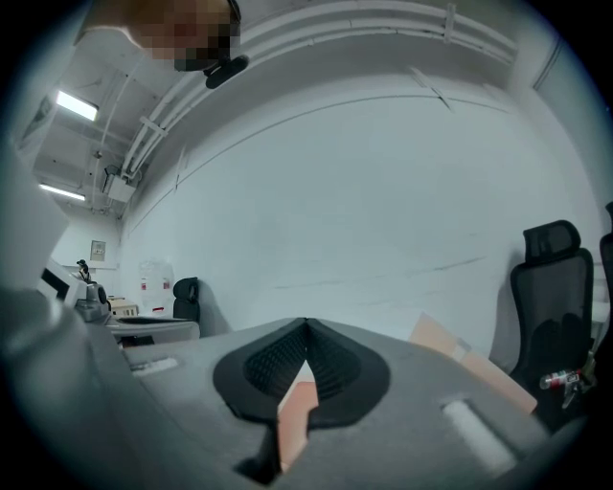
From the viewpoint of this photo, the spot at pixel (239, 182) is 0.89 m away.
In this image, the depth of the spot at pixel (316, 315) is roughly 0.62 m.
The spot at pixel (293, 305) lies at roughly 0.66 m from the camera.
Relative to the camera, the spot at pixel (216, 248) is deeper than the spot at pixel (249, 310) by 0.14 m.
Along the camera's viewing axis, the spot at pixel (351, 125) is 0.70 m out.
